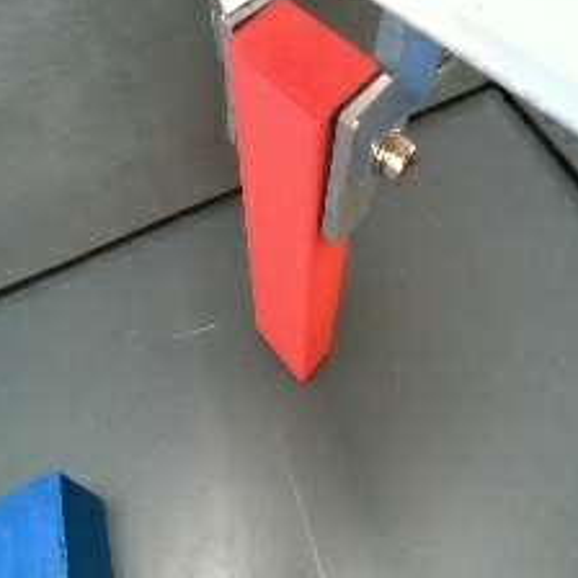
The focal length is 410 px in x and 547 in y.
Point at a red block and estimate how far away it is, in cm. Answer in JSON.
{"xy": [290, 73], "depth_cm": 12.8}
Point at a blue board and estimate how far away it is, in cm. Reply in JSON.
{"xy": [52, 527], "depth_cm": 16.1}
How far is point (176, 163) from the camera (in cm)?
28.1
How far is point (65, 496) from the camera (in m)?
0.17
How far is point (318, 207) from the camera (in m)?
0.15
